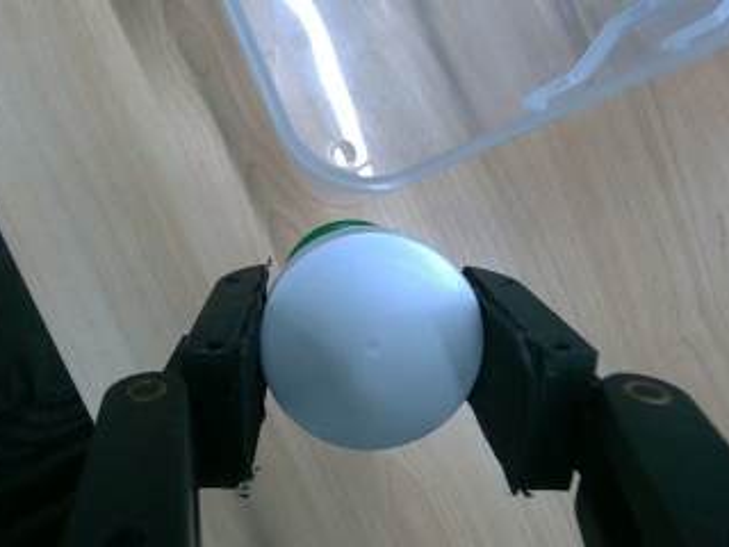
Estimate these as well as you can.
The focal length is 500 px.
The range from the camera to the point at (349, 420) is 8.4 centimeters.
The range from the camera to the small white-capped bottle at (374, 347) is 8.2 centimeters.
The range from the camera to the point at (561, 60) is 27.8 centimeters.
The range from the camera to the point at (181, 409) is 6.3 centimeters.
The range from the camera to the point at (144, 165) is 24.9 centimeters.
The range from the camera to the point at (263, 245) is 25.9 centimeters.
